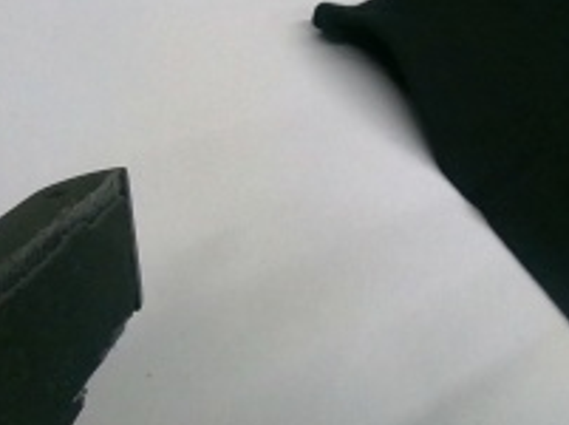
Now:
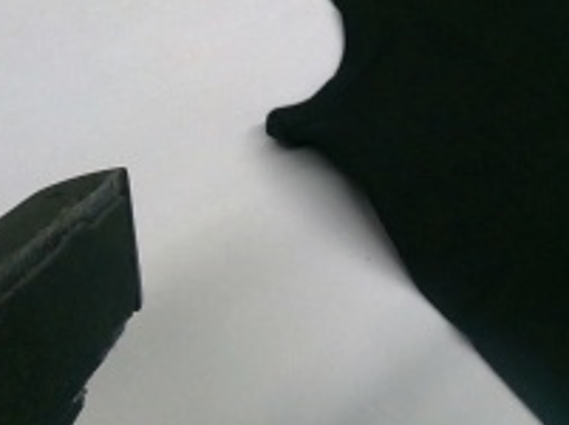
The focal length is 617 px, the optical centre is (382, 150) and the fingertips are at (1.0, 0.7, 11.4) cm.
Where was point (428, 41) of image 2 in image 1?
out of view
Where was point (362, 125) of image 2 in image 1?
[403, 32]
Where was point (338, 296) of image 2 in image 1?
[365, 160]
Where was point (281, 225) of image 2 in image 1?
[319, 102]
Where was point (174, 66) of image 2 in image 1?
out of view
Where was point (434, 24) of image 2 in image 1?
out of view
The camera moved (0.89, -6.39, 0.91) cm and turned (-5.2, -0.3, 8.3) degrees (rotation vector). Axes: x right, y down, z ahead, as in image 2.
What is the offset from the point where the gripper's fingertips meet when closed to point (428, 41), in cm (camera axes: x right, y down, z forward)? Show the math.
In image 1: out of view, so can't triangulate
Estimated depth: about 28.9 cm
Right of the camera = (x - centre x) * depth / focal length = (428 - 382) * 28.9 / 617 = 2.2 cm
Down from the camera = (y - centre y) * depth / focal length = (41 - 150) * 28.9 / 617 = -5.1 cm
From the fingertips = (right, down, depth) - fingertips = (2.2, -5.1, 28.9) - (1.0, 0.7, 11.4) = (1.2, -5.8, 17.5) cm
Between the fingers? no
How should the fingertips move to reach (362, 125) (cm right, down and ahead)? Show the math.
In image 1: (403, 32)
Lens distortion: small
Corrected for the turn = (403, 32) rotated by (5.2, 0.3, -8.3) degrees = (385, -29)
Parallax in y = -29 - 125 = -154 px
Pixels from centre = -29 - 150 = -179 px
Depth = (focal length * move down - pixels from centre * move ahead) / parallax = (617 * (-6.39) - (-179) * 0.91) / (-154) = (-3942.63 - (-162.89)) / (-154) = -3779.74 / (-154) = 24.5 cm
Right of the camera = (x - centre x) * depth / focal length = (362 - 382) * 24.5 / 617 = -0.8 cm
Down from the camera = (y - centre y) * depth / focal length = (125 - 150) * 24.5 / 617 = -1.0 cm
From the fingertips = (right, down, depth) - fingertips = (-0.8, -1.0, 24.5) - (1.0, 0.7, 11.4) = (-1.8, -1.7, 13.1) cm
Between the fingers? no
